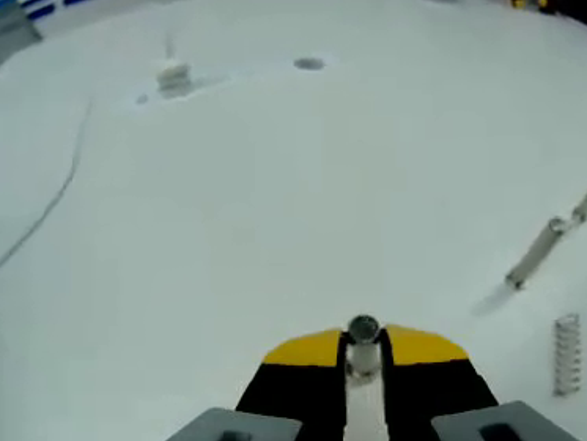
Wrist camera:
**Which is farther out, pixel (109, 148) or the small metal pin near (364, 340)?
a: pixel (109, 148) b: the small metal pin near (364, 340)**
a

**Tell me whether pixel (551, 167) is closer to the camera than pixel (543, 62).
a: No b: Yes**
b

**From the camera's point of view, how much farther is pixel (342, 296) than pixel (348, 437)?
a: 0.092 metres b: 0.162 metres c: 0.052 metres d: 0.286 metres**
c

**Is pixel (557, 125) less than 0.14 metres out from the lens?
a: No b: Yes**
a

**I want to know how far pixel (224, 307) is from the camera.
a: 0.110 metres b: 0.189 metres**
b

